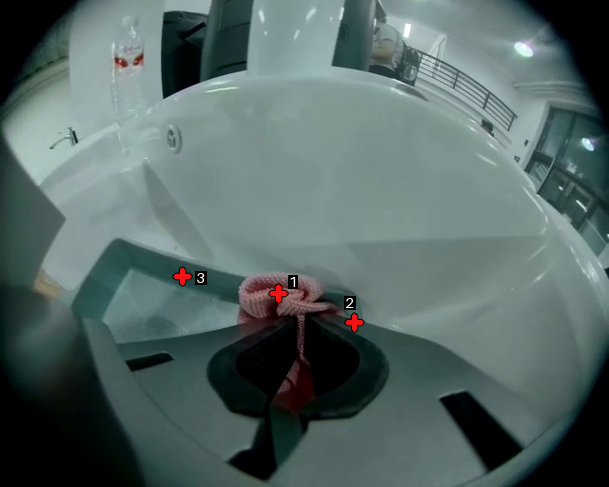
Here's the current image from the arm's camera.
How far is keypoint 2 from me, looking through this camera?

By my estimate, keypoint 2 is 8.3 cm from the camera.

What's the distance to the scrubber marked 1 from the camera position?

Seen from the camera, the scrubber marked 1 lies at a depth of 10.5 cm.

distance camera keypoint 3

In this image, the depth of keypoint 3 is roughly 8.9 cm.

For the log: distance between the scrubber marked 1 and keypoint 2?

From the scrubber marked 1 to keypoint 2 it is 5.8 cm.

